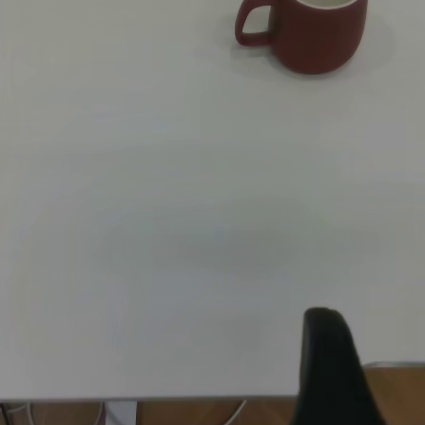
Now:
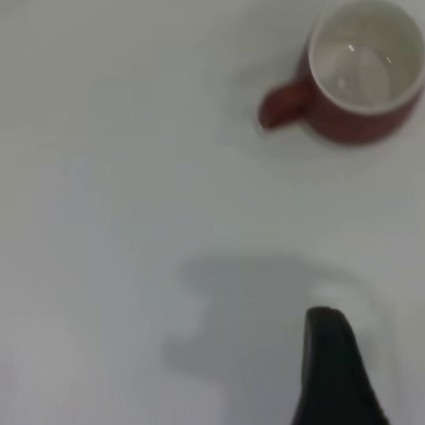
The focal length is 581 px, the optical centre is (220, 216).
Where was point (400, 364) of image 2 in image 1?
[311, 211]
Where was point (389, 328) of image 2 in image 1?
[308, 183]
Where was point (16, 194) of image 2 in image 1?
[29, 32]
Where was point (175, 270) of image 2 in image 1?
[141, 109]
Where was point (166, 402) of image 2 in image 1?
[101, 206]
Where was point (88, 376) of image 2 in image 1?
[39, 173]
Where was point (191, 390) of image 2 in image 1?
[126, 200]
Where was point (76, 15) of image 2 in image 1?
out of view
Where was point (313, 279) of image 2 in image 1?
[254, 136]
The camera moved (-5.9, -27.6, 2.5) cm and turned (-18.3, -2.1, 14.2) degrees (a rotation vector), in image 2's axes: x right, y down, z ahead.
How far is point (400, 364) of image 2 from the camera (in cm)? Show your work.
Match in image 1: (311, 211)
Lens distortion: small
Corrected for the turn = (311, 211) rotated by (18.3, 2.1, -14.2) degrees = (311, -8)
Parallax in y = -8 − 364 = -372 px
Pixels from centre = -8 − 216 = -224 px
Depth = (focal length × move down − pixels from centre × move ahead) ÷ parallax = (581 × (-27.6) − (-224) × 2.5) ÷ (-372) = (-16035.6 − (-560)) ÷ (-372) = -15475.6 ÷ (-372) = 41.6 cm
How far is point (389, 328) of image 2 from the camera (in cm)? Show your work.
Match in image 1: (308, 183)
Lens distortion: small
Corrected for the turn = (308, 183) rotated by (18.3, 2.1, -14.2) degrees = (302, -38)
Parallax in y = -38 − 328 = -366 px
Pixels from centre = -38 − 216 = -254 px
Depth = (focal length × move down − pixels from centre × move ahead) ÷ parallax = (581 × (-27.6) − (-254) × 2.5) ÷ (-366) = (-16035.6 − (-635)) ÷ (-366) = -15400.6 ÷ (-366) = 42.1 cm
